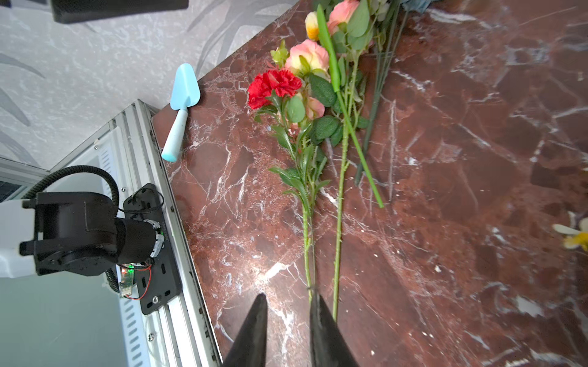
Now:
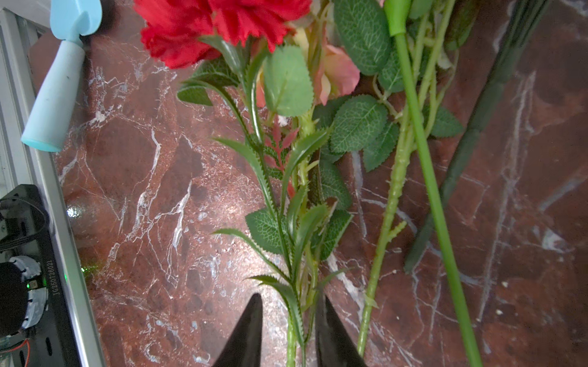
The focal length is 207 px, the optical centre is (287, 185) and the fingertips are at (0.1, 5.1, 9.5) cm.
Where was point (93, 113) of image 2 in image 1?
[191, 142]
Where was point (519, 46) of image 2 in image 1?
[382, 89]
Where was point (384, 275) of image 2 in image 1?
[346, 190]
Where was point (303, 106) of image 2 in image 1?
[301, 117]
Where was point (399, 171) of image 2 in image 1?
[344, 141]
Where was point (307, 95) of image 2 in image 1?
[302, 112]
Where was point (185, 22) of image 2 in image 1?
[262, 92]
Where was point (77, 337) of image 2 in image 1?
[178, 264]
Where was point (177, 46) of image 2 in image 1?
[258, 100]
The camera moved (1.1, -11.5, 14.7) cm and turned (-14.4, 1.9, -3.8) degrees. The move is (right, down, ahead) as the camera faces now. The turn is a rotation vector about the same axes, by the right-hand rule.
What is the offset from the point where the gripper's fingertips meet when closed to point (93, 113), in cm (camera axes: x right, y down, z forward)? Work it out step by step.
In image 1: (191, 142)
Lens distortion: small
Without the rotation = (191, 142) rotated by (14.4, -1.9, 3.8) degrees = (178, 75)
Disparity in x = 178 - 93 = 85 px
Pixels from centre = 178 - 287 = -109 px
Depth = (focal length × move right - pixels from centre × move ahead) / disparity = (207 × 1.1 - (-109) × 14.7) / 85 = (227.7 - (-1602.3)) / 85 = 1830 / 85 = 21.5 cm
Right of the camera ≈ -20.2 cm
Down from the camera ≈ -7.0 cm
Offset = (right, down, depth) - fingertips = (-20.2, -7.0, 21.5) - (0.1, 5.1, 9.5) = (-20.3, -12.1, 12.0) cm
Is that point where the fingertips would close? no
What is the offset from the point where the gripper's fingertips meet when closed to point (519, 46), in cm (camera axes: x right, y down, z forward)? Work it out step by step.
In image 1: (382, 89)
Lens distortion: small
Without the rotation = (382, 89) rotated by (14.4, -1.9, 3.8) degrees = (397, 26)
Disparity in x = 397 - 519 = -122 px
Pixels from centre = 397 - 287 = 110 px
Depth = (focal length × move right - pixels from centre × move ahead) / disparity = (207 × 1.1 - 110 × 14.7) / (-122) = (227.7 - 1617) / (-122) = -1389.3 / (-122) = 11.4 cm
Right of the camera ≈ 12.9 cm
Down from the camera ≈ -7.2 cm
Offset = (right, down, depth) - fingertips = (12.9, -7.2, 11.4) - (0.1, 5.1, 9.5) = (12.8, -12.3, 1.9) cm
Is that point where the fingertips would close? no
